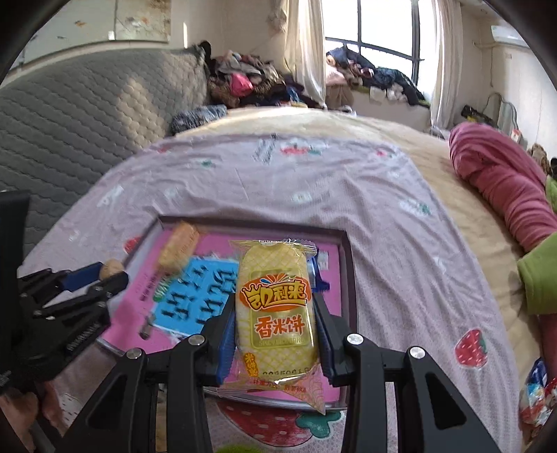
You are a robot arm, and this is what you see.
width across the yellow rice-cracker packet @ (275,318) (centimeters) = 4
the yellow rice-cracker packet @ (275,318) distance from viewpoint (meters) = 0.10
